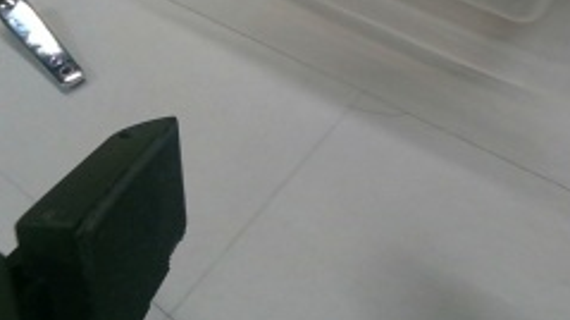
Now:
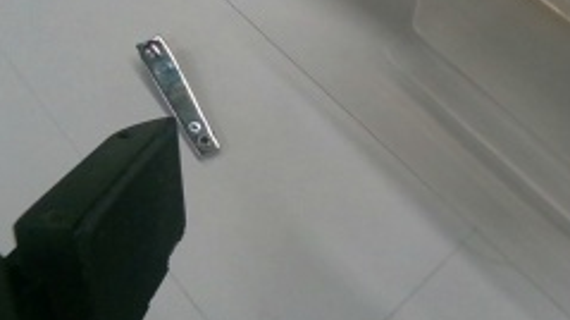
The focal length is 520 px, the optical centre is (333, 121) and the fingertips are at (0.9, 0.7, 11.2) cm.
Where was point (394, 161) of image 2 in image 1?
[272, 53]
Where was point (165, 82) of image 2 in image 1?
[23, 29]
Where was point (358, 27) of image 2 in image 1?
out of view
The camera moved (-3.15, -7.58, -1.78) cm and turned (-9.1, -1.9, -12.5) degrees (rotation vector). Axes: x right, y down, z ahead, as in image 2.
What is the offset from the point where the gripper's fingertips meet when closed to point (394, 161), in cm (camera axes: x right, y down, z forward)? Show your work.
In image 1: (272, 53)
Lens distortion: small
With the camera's turn undone = (272, 53) rotated by (9.1, 1.9, 12.5) degrees = (313, -43)
Parallax in y = -43 - 161 = -204 px
Pixels from centre = -43 - 121 = -164 px
Depth = (focal length * move down - pixels from centre * move ahead) / parallax = (520 * (-7.58) - (-164) * (-1.78)) / (-204) = (-3941.6 - 291.92) / (-204) = -4233.52 / (-204) = 20.8 cm
Right of the camera = (x - centre x) * depth / focal length = (394 - 333) * 20.8 / 520 = 2.4 cm
Down from the camera = (y - centre y) * depth / focal length = (161 - 121) * 20.8 / 520 = 1.6 cm
Offset = (right, down, depth) - fingertips = (2.4, 1.6, 20.8) - (0.9, 0.7, 11.2) = (1.5, 0.9, 9.6) cm
Is that point where the fingertips would close? no
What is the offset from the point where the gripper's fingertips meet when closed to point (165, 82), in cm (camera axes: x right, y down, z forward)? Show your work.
In image 1: (23, 29)
Lens distortion: small
With the camera's turn undone = (23, 29) rotated by (9.1, 1.9, 12.5) degrees = (68, -123)
Parallax in y = -123 - 82 = -205 px
Pixels from centre = -123 - 121 = -244 px
Depth = (focal length * move down - pixels from centre * move ahead) / parallax = (520 * (-7.58) - (-244) * (-1.78)) / (-205) = (-3941.6 - 434.32) / (-205) = -4375.92 / (-205) = 21.3 cm
Right of the camera = (x - centre x) * depth / focal length = (165 - 333) * 21.3 / 520 = -6.9 cm
Down from the camera = (y - centre y) * depth / focal length = (82 - 121) * 21.3 / 520 = -1.6 cm
Offset = (right, down, depth) - fingertips = (-6.9, -1.6, 21.3) - (0.9, 0.7, 11.2) = (-7.8, -2.3, 10.1) cm
Is that point where the fingertips would close? no
